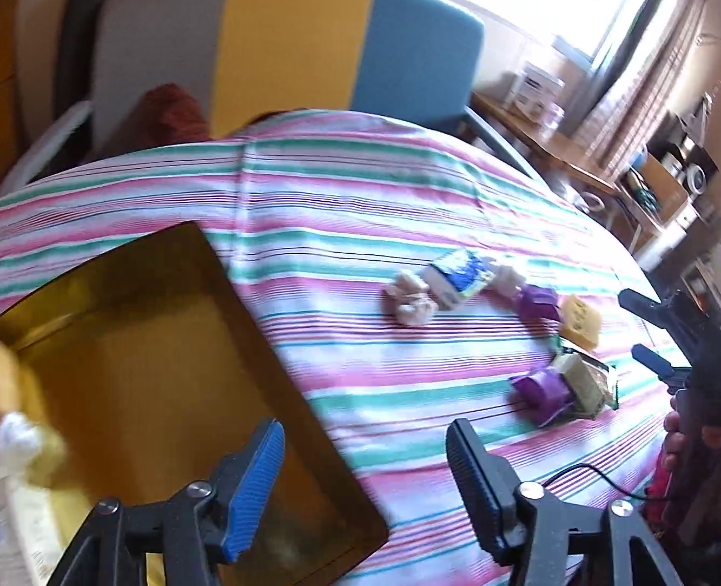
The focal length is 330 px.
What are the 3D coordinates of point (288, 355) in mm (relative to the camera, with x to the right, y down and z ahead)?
(-58, 48, 255)

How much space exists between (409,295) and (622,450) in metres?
0.324

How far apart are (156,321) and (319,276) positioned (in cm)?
15.6

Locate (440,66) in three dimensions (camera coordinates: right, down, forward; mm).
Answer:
(231, -691, 813)

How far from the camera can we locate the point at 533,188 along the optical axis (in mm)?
597

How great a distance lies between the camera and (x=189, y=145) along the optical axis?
1.308ft

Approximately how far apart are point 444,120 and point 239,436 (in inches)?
40.77

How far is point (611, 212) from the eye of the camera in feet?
4.804

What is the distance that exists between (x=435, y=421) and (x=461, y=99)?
100.8 cm

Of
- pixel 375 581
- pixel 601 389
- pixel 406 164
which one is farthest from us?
pixel 406 164

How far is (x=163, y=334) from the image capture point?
23.9 centimetres

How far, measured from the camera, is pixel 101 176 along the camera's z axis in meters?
0.342

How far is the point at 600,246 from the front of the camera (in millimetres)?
595

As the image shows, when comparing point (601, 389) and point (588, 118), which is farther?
point (588, 118)

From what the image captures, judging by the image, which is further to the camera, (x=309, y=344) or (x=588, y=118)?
(x=588, y=118)

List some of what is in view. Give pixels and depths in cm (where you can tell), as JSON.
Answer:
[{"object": "striped cloth", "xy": [371, 217], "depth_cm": 40.0}, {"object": "pale box", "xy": [10, 531]}, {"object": "white wad", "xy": [14, 435]}, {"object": "gold tray", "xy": [144, 380], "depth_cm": 21.1}]

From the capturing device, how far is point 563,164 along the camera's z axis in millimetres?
877

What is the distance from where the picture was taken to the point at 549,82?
0.915m
